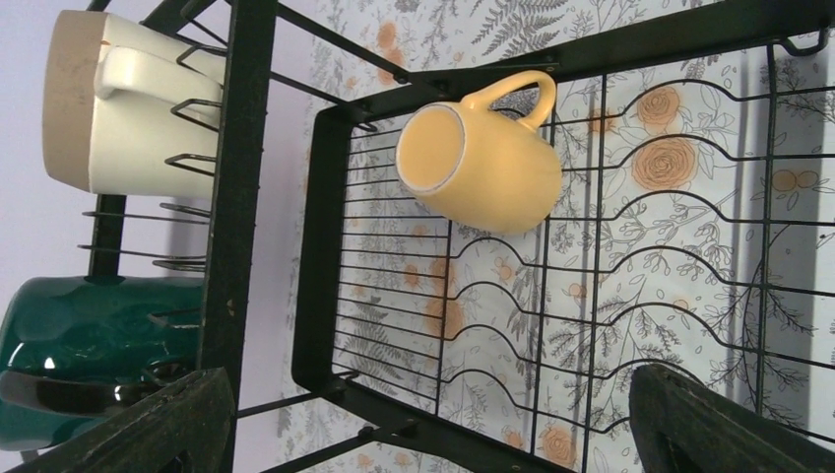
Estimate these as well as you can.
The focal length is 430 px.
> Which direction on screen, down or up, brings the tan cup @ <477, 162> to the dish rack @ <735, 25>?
up
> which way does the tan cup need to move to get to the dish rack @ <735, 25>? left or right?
right
